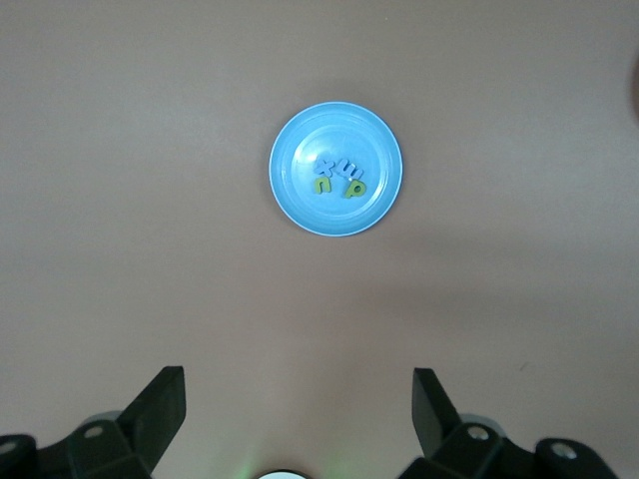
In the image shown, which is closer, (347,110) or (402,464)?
(347,110)

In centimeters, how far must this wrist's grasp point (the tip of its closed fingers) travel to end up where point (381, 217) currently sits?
45.3

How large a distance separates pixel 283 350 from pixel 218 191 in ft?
0.939

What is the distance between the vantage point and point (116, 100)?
1.943 ft

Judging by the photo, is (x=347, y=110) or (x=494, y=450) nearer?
(x=494, y=450)

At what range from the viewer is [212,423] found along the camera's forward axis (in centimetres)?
68.2

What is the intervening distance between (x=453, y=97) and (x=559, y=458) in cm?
57.9

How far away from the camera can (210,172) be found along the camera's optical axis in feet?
1.995

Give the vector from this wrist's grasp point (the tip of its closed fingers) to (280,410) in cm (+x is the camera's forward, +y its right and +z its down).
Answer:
(51.1, -6.4, 23.0)

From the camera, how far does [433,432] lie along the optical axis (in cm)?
12.1

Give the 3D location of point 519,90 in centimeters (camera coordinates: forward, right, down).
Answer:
(57.9, 29.7, -23.2)

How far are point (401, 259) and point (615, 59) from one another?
432 millimetres

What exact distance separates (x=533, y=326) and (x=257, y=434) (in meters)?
0.511

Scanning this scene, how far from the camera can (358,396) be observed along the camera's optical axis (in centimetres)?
66.8

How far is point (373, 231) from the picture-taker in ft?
2.030

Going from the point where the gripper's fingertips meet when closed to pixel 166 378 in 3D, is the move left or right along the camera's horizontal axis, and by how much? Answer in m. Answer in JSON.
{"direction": "left", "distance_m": 0.045}

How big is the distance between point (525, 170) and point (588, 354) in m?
0.334

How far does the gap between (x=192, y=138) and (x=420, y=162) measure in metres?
0.357

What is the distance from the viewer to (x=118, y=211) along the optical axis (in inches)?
24.45

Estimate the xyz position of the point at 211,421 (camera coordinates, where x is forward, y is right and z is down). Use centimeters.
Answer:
(68.1, -19.8, 31.5)

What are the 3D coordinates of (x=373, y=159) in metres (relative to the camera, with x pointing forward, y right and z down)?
(0.594, 0.078, -0.130)

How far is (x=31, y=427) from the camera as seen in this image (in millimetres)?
689

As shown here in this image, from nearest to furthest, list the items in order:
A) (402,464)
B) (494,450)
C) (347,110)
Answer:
(494,450) < (347,110) < (402,464)

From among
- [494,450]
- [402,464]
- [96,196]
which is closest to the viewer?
[494,450]

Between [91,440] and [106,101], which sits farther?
[106,101]

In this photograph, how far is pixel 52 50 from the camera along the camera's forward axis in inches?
22.90

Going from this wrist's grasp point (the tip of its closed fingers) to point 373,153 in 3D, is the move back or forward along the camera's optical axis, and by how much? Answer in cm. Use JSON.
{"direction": "forward", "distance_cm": 42.7}
